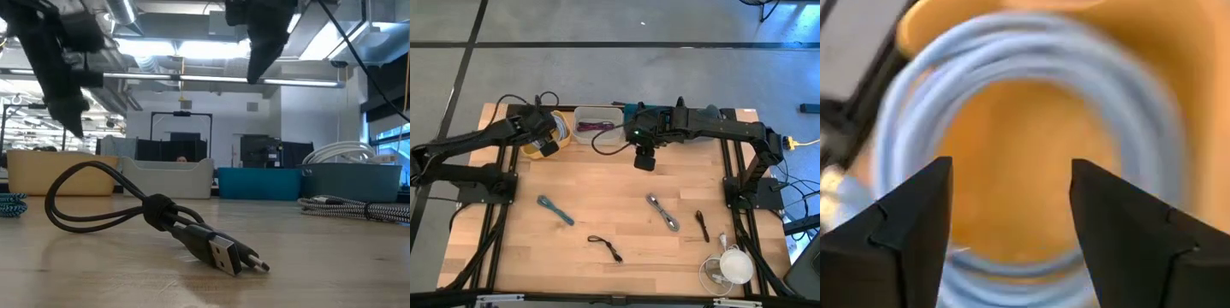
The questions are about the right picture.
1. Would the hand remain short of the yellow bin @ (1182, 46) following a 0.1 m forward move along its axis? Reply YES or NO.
NO.
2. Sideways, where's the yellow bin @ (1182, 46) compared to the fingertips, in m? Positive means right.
0.080
